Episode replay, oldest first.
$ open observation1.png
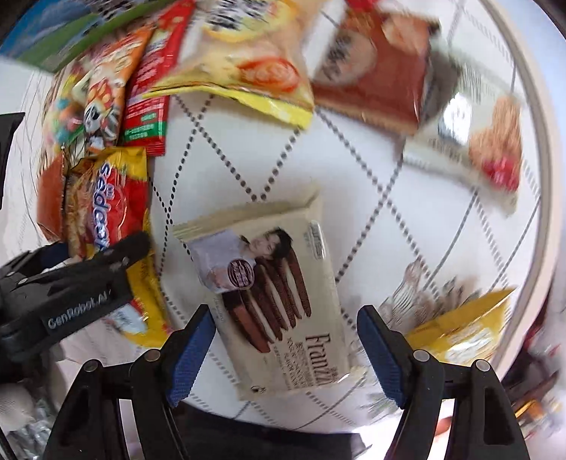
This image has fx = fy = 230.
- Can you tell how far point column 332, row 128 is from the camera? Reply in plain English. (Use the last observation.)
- I'd say 11.0 cm.
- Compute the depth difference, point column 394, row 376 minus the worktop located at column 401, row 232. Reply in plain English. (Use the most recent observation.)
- I'd say -5.3 cm.
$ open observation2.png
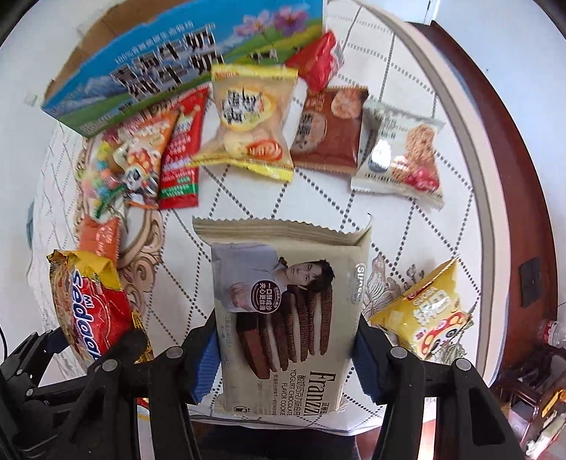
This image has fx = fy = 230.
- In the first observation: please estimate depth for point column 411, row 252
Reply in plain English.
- The camera is 11.1 cm from point column 411, row 252.
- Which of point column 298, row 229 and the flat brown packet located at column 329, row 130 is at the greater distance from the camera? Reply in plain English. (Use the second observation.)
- The flat brown packet located at column 329, row 130 is deeper.
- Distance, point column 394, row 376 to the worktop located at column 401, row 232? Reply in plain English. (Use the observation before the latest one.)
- The distance is about 7.5 cm.
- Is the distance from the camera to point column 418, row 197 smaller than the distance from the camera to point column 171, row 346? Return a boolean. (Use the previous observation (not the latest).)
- False
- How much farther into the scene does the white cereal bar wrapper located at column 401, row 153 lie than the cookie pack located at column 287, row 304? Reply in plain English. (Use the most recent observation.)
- It's 9.7 cm deeper.
